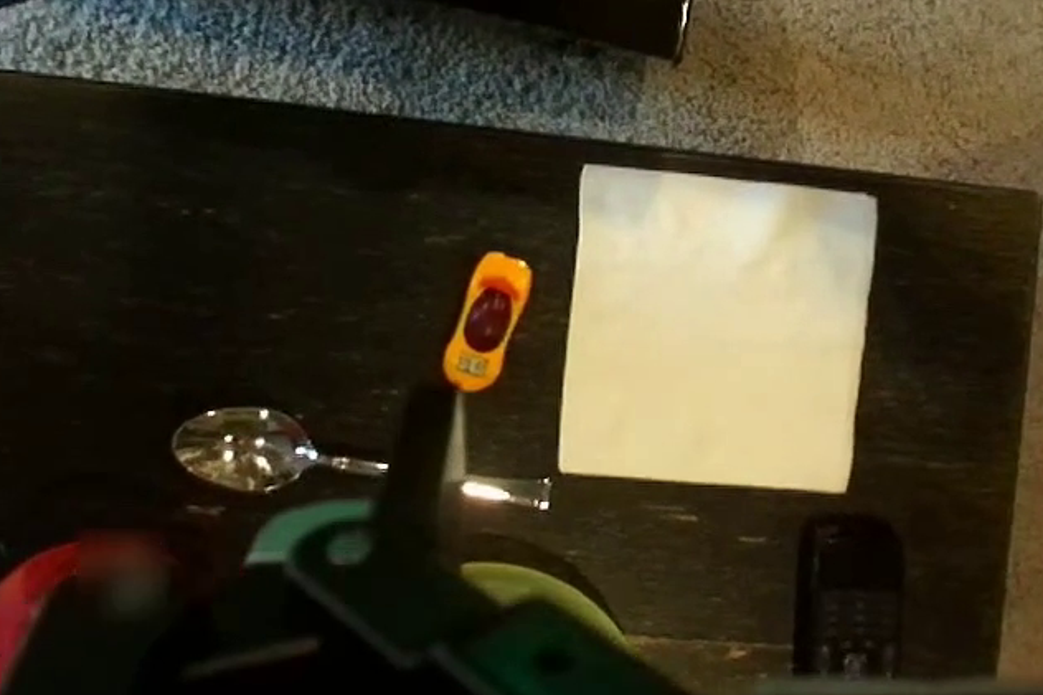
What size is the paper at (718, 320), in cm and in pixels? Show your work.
Physical span ≈ 16.6 cm
Endpoints: (705, 482), (730, 181)
Span in pixels = √((730 - 705)² + (482 - 181)²) = 302 px
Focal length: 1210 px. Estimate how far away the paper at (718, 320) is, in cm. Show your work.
Distance from the camera = focal length · physical span / span in pixels = 1210 · 16.6 / 302 = 66.5 cm
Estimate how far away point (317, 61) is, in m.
1.041
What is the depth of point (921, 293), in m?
0.678
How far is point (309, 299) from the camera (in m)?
0.632
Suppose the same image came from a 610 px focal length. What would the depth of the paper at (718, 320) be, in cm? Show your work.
Distance from the camera = focal length · physical span / span in pixels = 610 · 16.6 / 302 = 33.5 cm
